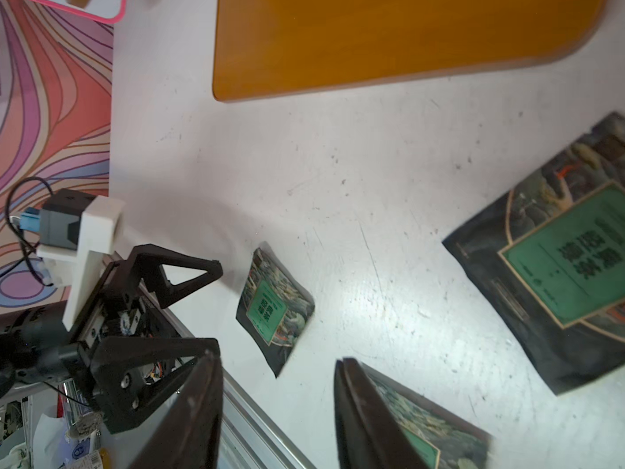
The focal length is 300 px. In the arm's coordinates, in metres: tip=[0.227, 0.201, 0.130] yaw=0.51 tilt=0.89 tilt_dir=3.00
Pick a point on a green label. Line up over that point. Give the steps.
Green label: at (604, 250)
Going straight down, the gripper lands at: (424, 300)
Error right in the picture ~ 0.076 m
Error up in the picture ~ 0.035 m
Picture right, in the arm's axes = (cos(yaw), sin(yaw)) = (cos(0.51), sin(0.51)) = (0.873, 0.488)
Picture up, in the arm's axes = (-sin(yaw), cos(yaw)) = (-0.488, 0.873)
Move = error right * picture right + error up * picture up = 0.076 * (0.873, 0.488) + 0.035 * (-0.488, 0.873) = (0.049, 0.068) m
Goal = tip + move = (0.227, 0.201) + (0.049, 0.068) = (0.276, 0.269) m
Distance to move = sqrt(0.049**2 + 0.068**2) = 0.084 m
Lined up before the move (within 0.02 m)? 0.084 >= 0.02, so no
